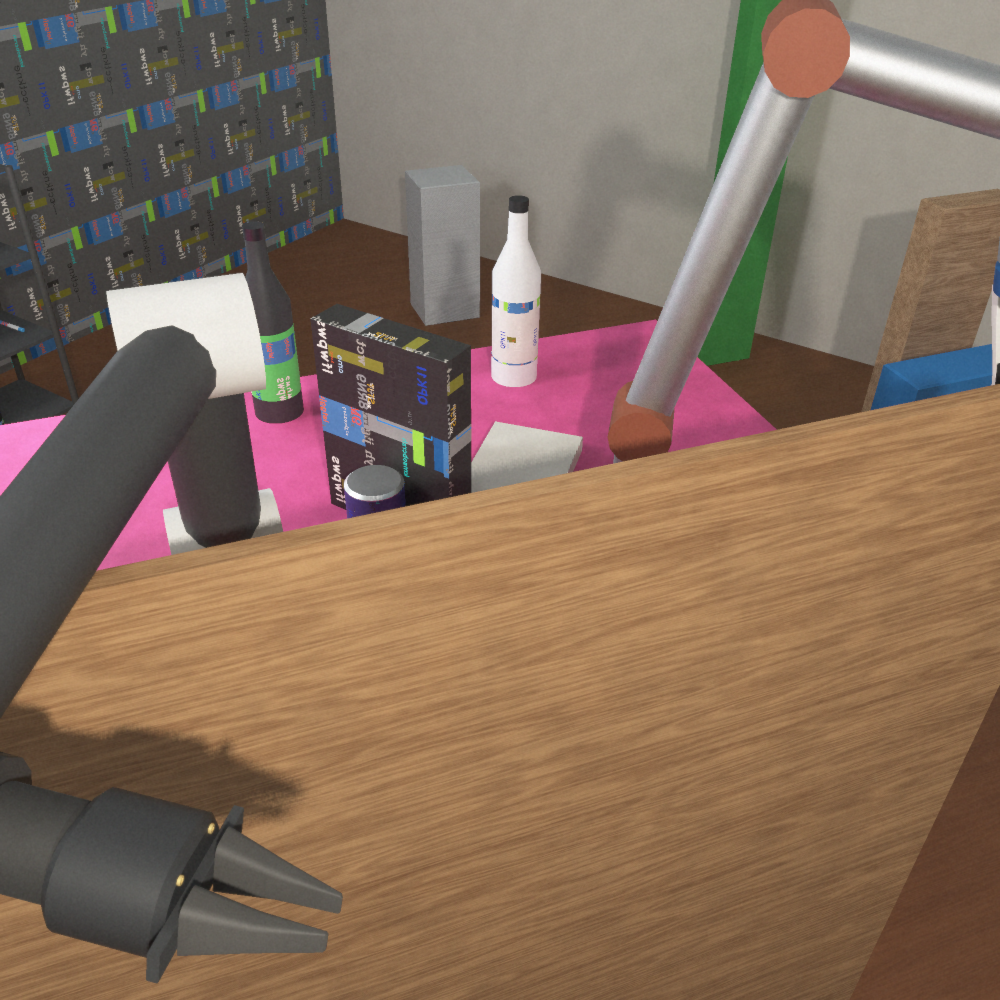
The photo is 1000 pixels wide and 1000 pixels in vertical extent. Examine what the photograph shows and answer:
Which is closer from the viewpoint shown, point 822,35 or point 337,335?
point 822,35

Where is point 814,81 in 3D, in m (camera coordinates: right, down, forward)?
(0.294, -0.391, 0.899)

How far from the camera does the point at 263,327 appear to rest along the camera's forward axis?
1.390 m

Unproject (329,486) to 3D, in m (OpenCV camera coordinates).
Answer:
(-0.232, -0.018, 1.308)

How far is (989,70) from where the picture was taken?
88.4 centimetres

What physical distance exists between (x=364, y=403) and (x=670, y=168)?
269.3cm

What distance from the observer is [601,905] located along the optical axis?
3.749 ft

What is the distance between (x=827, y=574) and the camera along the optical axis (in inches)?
36.28

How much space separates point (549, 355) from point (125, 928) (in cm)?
134.1

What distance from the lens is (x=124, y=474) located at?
2.105ft

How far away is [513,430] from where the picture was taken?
56.50 inches

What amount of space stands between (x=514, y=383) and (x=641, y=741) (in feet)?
2.494

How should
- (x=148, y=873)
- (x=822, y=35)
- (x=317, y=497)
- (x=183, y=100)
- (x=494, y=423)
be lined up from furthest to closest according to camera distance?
(x=183, y=100) → (x=494, y=423) → (x=317, y=497) → (x=822, y=35) → (x=148, y=873)

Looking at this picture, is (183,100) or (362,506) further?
(183,100)

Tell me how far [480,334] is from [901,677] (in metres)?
2.709

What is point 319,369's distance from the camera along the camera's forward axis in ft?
3.925

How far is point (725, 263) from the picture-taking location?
103.2 cm

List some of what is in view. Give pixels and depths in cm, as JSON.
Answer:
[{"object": "box", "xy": [393, 403], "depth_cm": 115.6}]
